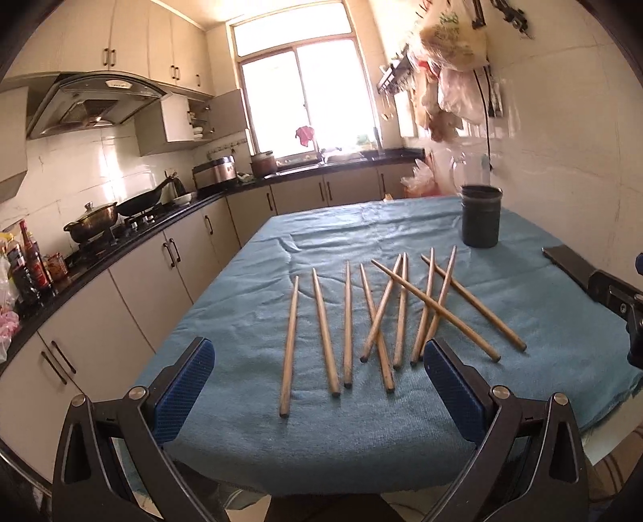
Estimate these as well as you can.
Report the depth value at the surface at x=398, y=194. No need to be exact. Reply in plain English. In camera coordinates, the surface at x=398, y=194 has a depth of 157cm.
Is the dark round utensil holder at x=480, y=215 nearer to the point the photo was taken from than the blue table cloth at x=281, y=434? Yes or no? no
whats closer to the camera the surface at x=309, y=102 or the surface at x=178, y=351
Reply in plain English. The surface at x=309, y=102 and the surface at x=178, y=351 differ in depth, and the closer of them is the surface at x=178, y=351.
Quick one: the surface at x=400, y=447 or the surface at x=140, y=137, which is farther out from the camera? Reply in plain English. Of the surface at x=140, y=137 and the surface at x=400, y=447, the one farther from the camera is the surface at x=140, y=137.
What depth does the camera see the surface at x=214, y=307 at? No need to be exact. Reply in plain English. Measured from the camera, the surface at x=214, y=307 is 34cm away.
Depth to the surface at x=466, y=315, please. No need to be exact. Reply in plain English. In camera coordinates, the surface at x=466, y=315 has a depth of 24cm.
Let me check the distance from the dark round utensil holder at x=480, y=215 to the blue table cloth at x=281, y=434. No need to be exact. Reply in plain English. The actual distance between the dark round utensil holder at x=480, y=215 and the blue table cloth at x=281, y=434 is close to 41cm.
